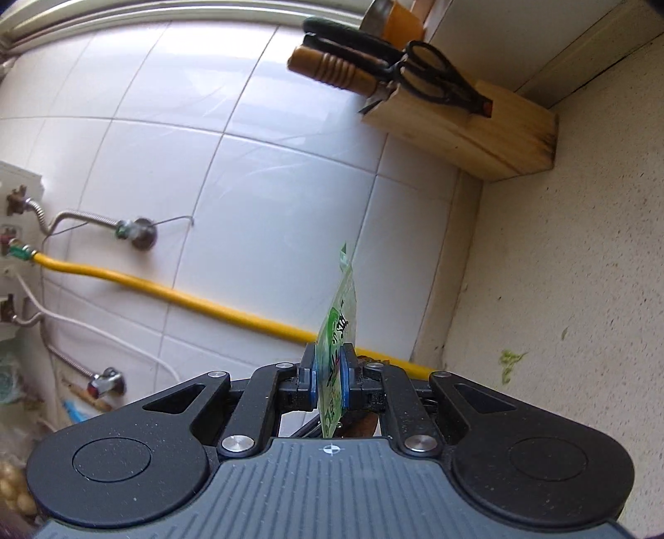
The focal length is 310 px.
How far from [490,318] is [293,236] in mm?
293

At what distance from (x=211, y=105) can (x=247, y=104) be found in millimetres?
64

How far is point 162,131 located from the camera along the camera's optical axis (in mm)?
415

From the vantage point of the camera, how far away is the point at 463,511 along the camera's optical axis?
0.127ft

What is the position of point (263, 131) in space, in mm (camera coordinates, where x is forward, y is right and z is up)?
(438, -117, 244)

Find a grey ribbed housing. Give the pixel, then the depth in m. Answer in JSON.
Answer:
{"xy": [328, 493], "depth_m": 0.045}

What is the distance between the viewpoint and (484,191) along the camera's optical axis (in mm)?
448

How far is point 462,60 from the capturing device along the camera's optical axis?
286 millimetres

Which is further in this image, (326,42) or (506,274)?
(506,274)

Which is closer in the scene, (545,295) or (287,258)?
(545,295)

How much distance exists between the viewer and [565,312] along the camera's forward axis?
0.744 ft

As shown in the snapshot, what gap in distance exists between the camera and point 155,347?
418 mm

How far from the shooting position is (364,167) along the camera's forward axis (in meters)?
0.456

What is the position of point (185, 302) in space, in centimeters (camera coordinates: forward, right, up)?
(41.8, -22.3, -2.7)

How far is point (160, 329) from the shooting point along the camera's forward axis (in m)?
0.419

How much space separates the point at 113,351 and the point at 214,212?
11.38 inches

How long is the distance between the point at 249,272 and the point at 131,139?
1.083 feet

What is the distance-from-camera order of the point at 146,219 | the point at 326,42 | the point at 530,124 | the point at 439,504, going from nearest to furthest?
the point at 439,504 < the point at 326,42 < the point at 530,124 < the point at 146,219
